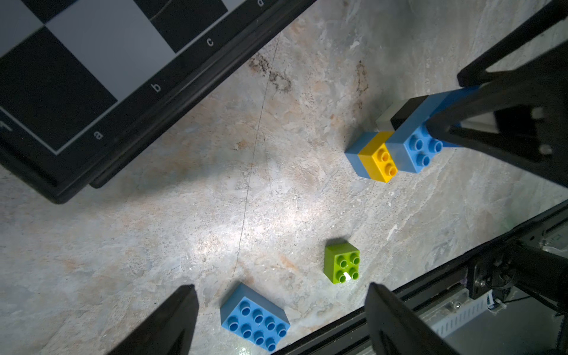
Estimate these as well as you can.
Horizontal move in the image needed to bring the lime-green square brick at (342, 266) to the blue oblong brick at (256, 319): left.
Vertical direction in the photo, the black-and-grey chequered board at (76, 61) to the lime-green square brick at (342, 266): down.
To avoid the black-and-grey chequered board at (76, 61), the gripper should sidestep right.
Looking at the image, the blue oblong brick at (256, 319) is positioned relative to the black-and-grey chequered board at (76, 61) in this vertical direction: down.
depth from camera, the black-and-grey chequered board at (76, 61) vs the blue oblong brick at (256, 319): closer
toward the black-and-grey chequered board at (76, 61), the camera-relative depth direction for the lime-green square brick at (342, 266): closer
